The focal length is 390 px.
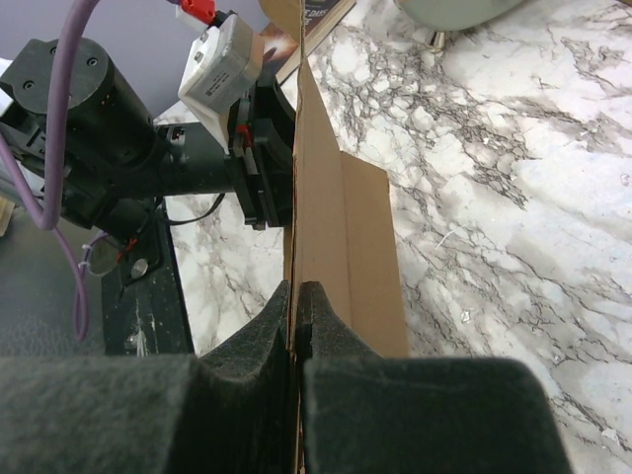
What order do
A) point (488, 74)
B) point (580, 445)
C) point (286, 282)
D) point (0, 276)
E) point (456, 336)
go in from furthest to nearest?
point (0, 276) > point (488, 74) > point (456, 336) > point (580, 445) > point (286, 282)

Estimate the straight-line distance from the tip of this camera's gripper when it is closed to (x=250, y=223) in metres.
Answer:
0.180

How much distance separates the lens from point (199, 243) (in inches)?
20.68

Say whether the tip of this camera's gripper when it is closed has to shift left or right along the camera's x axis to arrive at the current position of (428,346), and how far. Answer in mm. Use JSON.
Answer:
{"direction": "right", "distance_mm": 104}

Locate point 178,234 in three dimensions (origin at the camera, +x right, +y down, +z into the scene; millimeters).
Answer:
(-199, -6, 553)

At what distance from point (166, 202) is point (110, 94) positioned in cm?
39.4

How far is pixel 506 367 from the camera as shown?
3.4cm

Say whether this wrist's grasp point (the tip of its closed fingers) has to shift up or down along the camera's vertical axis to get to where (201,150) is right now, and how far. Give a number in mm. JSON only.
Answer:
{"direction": "up", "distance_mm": 82}

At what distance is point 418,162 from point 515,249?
5.69 inches

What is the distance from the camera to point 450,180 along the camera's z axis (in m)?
0.406

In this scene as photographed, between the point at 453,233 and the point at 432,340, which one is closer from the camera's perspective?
the point at 432,340

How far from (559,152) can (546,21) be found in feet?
0.625

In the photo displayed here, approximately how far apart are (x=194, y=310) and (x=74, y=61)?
31.8cm

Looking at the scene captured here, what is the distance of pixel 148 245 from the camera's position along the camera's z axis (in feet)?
1.839

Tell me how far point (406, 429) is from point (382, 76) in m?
0.549

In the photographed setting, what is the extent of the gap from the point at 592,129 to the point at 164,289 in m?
0.517

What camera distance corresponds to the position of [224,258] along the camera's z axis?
1.623ft

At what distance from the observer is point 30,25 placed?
607 millimetres

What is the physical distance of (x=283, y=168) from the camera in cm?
28.0

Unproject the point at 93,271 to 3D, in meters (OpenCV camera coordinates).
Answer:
(-0.348, 0.050, 0.598)

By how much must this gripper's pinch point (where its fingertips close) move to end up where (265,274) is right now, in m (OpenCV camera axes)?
(-0.055, 0.023, 0.305)

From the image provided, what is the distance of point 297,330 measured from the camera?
96mm

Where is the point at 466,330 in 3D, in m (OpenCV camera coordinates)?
(0.128, 0.079, 0.333)

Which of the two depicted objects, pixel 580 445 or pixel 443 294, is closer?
pixel 580 445

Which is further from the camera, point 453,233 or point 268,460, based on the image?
point 453,233

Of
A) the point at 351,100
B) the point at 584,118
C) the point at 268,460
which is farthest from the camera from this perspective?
the point at 351,100

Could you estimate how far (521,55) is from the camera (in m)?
0.440
